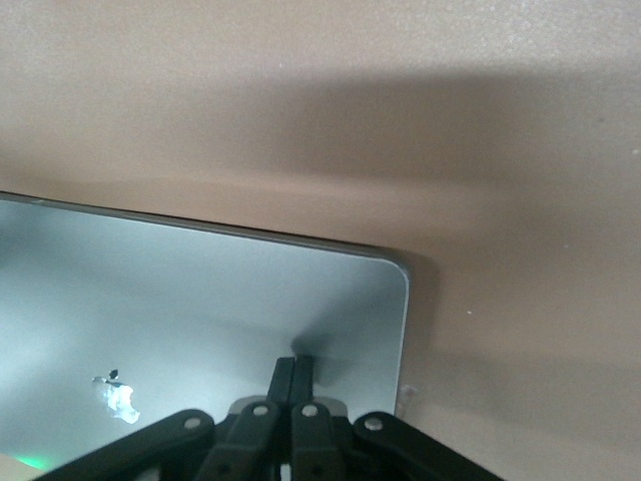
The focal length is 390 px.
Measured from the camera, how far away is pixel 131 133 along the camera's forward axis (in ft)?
0.519

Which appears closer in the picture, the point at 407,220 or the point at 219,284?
the point at 407,220

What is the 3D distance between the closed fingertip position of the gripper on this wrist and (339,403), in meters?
0.020

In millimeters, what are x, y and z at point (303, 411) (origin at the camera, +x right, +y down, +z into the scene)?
(-6, 51, 116)

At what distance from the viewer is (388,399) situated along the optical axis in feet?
0.510

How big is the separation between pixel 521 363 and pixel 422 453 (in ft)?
0.212

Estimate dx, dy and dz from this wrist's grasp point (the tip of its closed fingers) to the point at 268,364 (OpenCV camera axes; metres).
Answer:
(-0.013, -0.006, 0.005)

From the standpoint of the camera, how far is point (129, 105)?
0.504 feet

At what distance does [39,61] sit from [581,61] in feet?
0.649

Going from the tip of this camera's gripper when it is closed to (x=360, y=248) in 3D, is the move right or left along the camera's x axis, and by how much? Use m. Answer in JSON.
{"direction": "right", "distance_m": 0.024}

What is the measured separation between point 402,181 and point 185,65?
0.291 feet

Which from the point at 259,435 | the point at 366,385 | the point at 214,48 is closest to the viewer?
the point at 259,435

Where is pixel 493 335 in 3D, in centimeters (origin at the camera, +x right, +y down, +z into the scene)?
(6.2, 3.4, 14.0)

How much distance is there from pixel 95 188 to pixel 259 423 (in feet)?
0.431

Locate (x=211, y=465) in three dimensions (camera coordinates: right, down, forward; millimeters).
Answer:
(-25, 51, 87)

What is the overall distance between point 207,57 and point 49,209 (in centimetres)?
11.0

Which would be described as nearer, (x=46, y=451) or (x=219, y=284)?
(x=219, y=284)

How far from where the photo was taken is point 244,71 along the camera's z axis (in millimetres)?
134

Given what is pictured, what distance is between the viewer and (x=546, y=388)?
141 millimetres

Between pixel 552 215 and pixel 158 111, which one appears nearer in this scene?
pixel 552 215

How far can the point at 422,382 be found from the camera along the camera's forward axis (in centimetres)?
15.7

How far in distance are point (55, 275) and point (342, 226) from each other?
153mm

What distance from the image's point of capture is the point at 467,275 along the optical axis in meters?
0.135

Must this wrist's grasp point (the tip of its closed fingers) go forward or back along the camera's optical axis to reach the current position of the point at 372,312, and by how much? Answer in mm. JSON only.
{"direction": "back", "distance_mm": 21}

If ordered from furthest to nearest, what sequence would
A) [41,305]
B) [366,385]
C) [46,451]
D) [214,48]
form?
1. [46,451]
2. [41,305]
3. [366,385]
4. [214,48]

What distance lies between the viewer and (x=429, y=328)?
0.483 feet

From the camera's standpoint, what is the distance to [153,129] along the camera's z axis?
154mm
